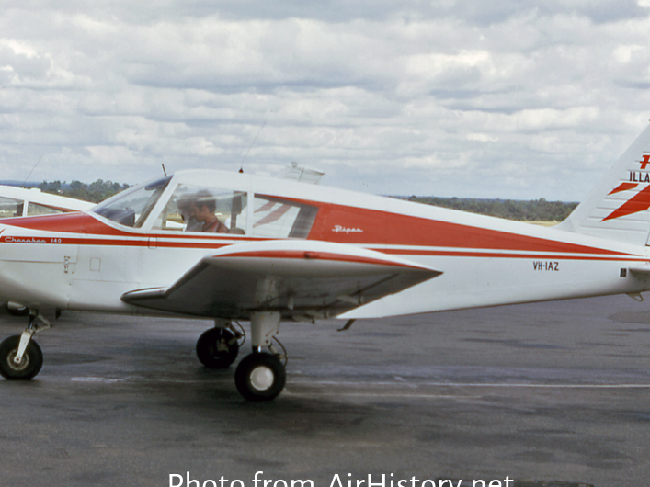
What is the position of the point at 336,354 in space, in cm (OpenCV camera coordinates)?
(15, 151, 1168)

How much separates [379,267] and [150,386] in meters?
3.38

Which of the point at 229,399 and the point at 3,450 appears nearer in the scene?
the point at 3,450

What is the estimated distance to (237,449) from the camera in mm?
6441

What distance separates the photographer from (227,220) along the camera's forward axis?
341 inches

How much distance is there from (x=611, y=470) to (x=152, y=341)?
26.0 ft

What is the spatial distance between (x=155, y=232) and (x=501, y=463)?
420 centimetres

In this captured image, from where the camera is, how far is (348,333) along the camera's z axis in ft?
46.0

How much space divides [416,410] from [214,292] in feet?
7.25

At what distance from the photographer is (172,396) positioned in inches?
333

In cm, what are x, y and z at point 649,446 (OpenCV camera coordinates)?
(261, 163, 685)

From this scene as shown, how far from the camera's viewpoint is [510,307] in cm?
2054

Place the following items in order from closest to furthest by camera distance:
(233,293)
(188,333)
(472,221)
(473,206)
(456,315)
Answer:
(233,293) → (472,221) → (188,333) → (456,315) → (473,206)

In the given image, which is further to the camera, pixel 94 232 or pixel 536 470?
pixel 94 232

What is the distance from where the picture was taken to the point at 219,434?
6.94m

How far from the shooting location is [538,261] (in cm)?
912

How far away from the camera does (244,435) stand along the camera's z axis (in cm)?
693

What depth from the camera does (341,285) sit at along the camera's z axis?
7403mm

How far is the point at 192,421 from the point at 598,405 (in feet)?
13.2

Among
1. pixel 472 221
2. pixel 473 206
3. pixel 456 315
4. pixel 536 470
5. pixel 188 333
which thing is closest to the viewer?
pixel 536 470

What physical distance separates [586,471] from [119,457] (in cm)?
334

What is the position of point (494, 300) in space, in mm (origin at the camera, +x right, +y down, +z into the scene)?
(1789, 608, 9053)

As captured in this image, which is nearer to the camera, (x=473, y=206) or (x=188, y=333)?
(x=188, y=333)
